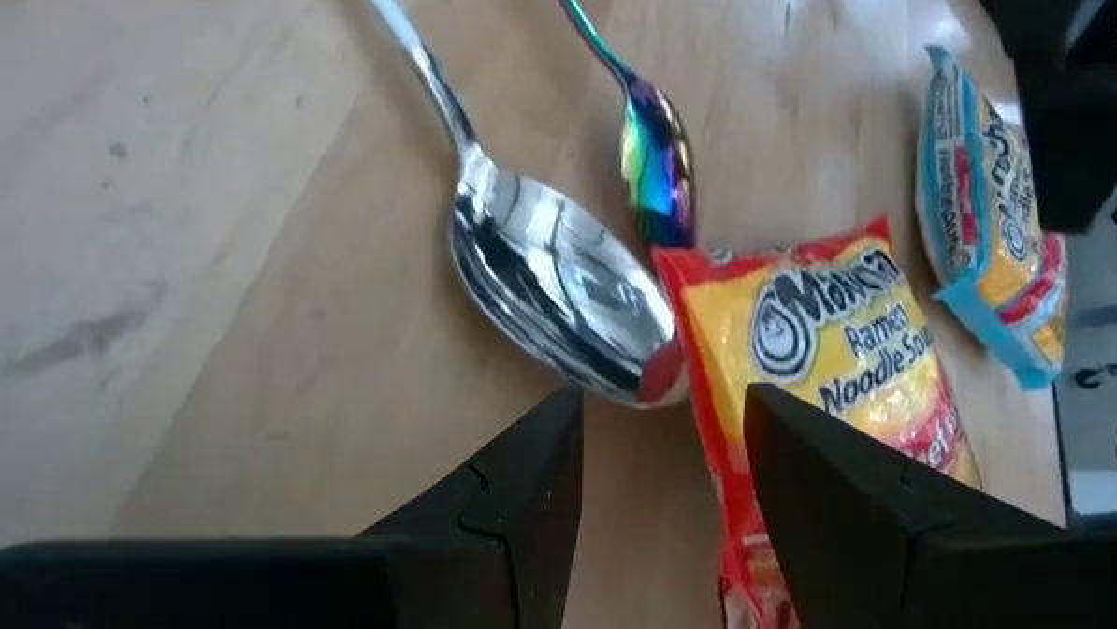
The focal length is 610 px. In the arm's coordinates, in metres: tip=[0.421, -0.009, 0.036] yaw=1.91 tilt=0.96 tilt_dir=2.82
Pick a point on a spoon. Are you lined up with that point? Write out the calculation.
Spoon: pixel (558, 283)
Spot straight below the gripper: (659, 403)
Gap right in the image ≈ -0.014 m
Gap up in the image ≈ 0.024 m
Image right, in the arm's axes = (cos(yaw), sin(yaw)) = (cos(1.91), sin(1.91)) = (-0.333, 0.943)
Image up, in the arm's axes = (-sin(yaw), cos(yaw)) = (-0.943, -0.333)
Move = gap right · image right + gap up · image up = -0.014 · (-0.333, 0.943) + 0.024 · (-0.943, -0.333) = (-0.018, -0.021) m
Target = tip + move = (0.421, -0.009) + (-0.018, -0.021) = (0.403, -0.030) m
Length of the move = √((-0.018)² + (-0.021)²) = 0.028 m
Lined up (within 0.02 m)? 0.028 ≥ 0.02, so no
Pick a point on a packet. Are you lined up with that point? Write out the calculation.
Packet: pixel (1000, 264)
Spot straight below the gripper: (659, 403)
Gap right in the image ≈ 0.197 m
Gap up in the image ≈ 0.079 m
Image right, in the arm's axes = (cos(yaw), sin(yaw)) = (cos(1.91), sin(1.91)) = (-0.333, 0.943)
Image up, in the arm's axes = (-sin(yaw), cos(yaw)) = (-0.943, -0.333)
Move = gap right · image right + gap up · image up = 0.197 · (-0.333, 0.943) + 0.079 · (-0.943, -0.333) = (-0.140, 0.159) m
Target = tip + move = (0.421, -0.009) + (-0.140, 0.159) = (0.281, 0.150) m
Length of the move = √((-0.140)² + 0.159²) = 0.212 m
Lined up (within 0.02 m)? 0.212 ≥ 0.02, so no
